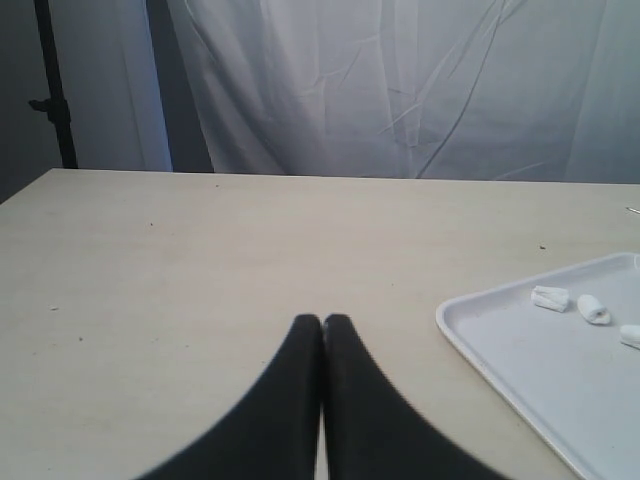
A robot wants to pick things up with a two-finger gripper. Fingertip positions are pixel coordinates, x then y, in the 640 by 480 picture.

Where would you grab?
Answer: [[564, 325], [618, 304]]

